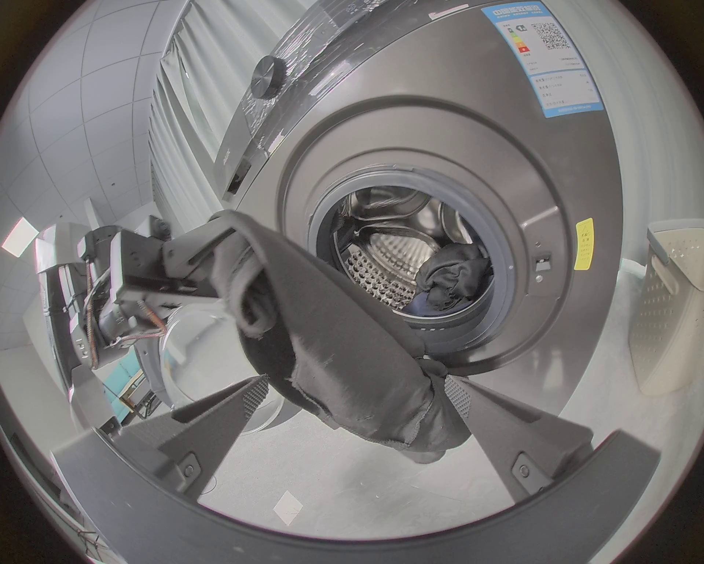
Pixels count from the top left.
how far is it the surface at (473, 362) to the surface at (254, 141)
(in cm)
51.3 centimetres
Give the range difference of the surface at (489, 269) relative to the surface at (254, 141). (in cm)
12.0 centimetres
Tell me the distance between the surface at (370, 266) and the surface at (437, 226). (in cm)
26.1 centimetres
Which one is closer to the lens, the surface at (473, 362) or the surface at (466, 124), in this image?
the surface at (466, 124)
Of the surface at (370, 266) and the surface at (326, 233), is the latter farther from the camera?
nope
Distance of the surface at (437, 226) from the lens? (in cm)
46.4 centimetres
